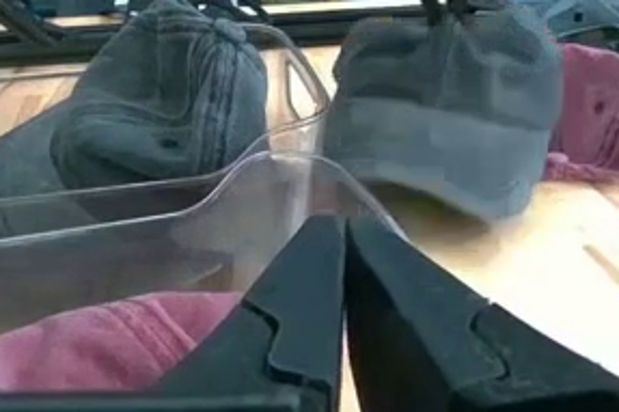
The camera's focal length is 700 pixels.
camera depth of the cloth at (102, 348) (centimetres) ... 25.1
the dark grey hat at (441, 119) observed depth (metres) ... 0.437
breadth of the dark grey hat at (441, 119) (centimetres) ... 14.5
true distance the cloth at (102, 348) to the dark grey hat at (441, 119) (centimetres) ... 26.1
